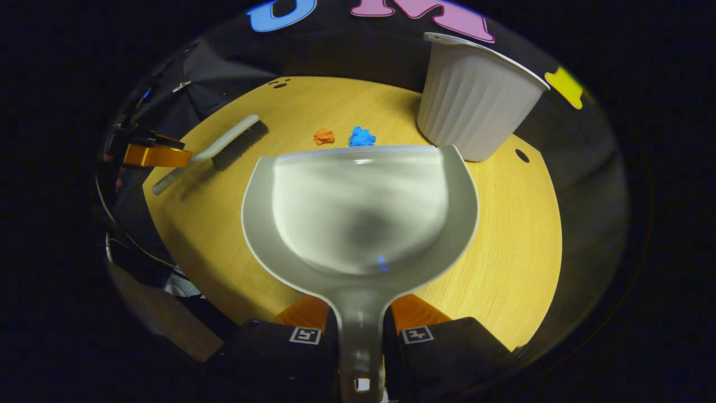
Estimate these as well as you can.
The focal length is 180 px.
the surface at [232, 221]-the surface at [265, 193] closer to camera = the surface at [265, 193]
the surface at [484, 111]-the surface at [221, 153] closer to camera = the surface at [484, 111]
the surface at [295, 193]-the surface at [364, 318] closer to camera = the surface at [364, 318]
the surface at [443, 285] distance to camera = 189 mm
distance between the surface at [265, 193] and the surface at [443, 285] = 242 mm
real distance the surface at [295, 193] to the surface at [232, 221] = 140 mm
Distance (the surface at [484, 111], the surface at [364, 318]) = 293 mm
